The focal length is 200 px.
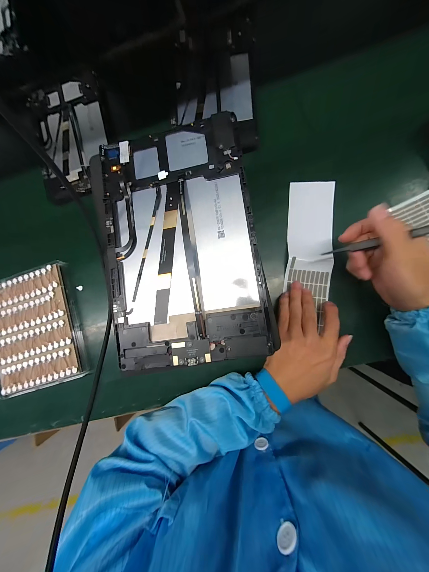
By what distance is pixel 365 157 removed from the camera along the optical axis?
0.342m

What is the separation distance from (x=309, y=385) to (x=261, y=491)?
0.409 ft

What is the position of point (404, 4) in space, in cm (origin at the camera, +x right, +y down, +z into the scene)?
(33.4, -49.5, 34.9)

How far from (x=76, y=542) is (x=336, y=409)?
1.221 meters

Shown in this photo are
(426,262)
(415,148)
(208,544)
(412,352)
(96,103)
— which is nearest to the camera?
(208,544)

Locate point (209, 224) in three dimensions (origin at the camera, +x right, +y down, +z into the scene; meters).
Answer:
(-0.005, -0.059, 0.192)

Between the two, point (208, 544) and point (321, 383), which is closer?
point (208, 544)

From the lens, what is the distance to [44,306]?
35.7cm

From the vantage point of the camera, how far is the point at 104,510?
0.678 ft

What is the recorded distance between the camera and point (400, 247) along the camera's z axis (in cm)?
20.9

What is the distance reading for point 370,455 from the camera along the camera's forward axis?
0.753ft

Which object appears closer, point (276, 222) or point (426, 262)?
point (426, 262)

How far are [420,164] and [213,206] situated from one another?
36.9 cm

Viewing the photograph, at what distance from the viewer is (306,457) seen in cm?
23.6

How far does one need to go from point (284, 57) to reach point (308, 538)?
0.673 meters

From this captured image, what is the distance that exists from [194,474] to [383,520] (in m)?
0.188

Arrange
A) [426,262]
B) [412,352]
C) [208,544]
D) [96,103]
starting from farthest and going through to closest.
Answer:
1. [96,103]
2. [412,352]
3. [426,262]
4. [208,544]

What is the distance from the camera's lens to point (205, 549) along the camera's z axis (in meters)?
0.165

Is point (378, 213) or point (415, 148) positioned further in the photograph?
point (415, 148)

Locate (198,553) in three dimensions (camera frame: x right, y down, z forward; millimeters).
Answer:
(-13, 216, 160)

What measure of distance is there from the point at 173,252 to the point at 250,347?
0.378ft

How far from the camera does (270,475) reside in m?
0.225

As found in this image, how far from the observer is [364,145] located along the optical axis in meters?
0.342
